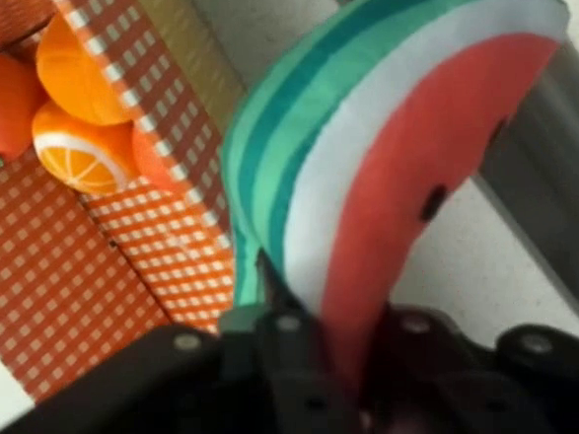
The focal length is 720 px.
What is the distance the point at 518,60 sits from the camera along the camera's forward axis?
0.442ft

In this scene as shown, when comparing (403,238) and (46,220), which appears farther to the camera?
(46,220)

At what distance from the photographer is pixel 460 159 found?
5.39 inches

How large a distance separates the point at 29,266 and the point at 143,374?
1.006 ft

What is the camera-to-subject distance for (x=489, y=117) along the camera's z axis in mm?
136

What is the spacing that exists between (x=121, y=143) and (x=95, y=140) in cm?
1.3

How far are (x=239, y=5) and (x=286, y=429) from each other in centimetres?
25.7

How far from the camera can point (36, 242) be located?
15.51 inches

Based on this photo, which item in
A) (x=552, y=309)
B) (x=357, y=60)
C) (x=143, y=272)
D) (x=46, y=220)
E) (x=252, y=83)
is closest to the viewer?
(x=357, y=60)

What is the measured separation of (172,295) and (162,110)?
0.210 m

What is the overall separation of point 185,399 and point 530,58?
0.278 feet

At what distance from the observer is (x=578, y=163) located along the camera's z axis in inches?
12.71

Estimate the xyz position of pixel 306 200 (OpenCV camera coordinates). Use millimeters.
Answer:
(3, -3, 129)

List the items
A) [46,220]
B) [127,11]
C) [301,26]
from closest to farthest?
[127,11] → [301,26] → [46,220]

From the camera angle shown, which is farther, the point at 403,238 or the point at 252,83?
the point at 252,83

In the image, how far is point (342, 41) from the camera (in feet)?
0.431

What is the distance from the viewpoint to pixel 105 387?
10.6cm

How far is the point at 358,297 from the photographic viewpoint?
135 millimetres

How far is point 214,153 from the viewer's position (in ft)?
0.920

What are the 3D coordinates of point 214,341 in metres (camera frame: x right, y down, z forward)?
(-0.013, 0.021, 0.122)

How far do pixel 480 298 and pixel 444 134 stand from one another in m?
0.262

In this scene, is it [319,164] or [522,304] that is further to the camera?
[522,304]

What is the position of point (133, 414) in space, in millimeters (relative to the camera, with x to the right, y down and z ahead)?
(-22, 28, 102)
